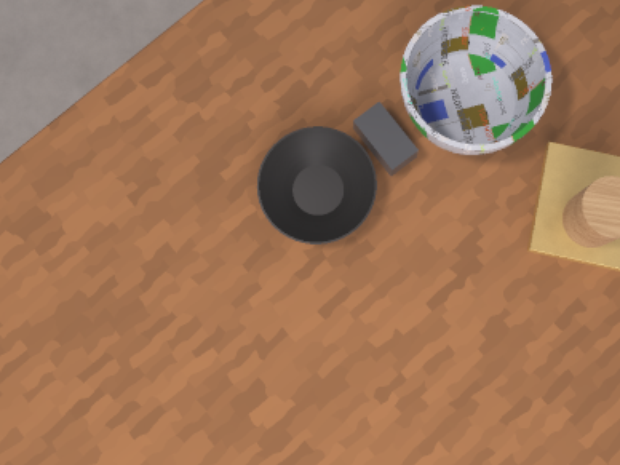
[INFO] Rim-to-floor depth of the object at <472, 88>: 6.2 centimetres
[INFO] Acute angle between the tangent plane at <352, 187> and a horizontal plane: 40 deg
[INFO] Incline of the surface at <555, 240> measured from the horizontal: 0 deg
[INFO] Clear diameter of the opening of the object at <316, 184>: 9.0 centimetres
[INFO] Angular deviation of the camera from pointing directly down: 8 deg
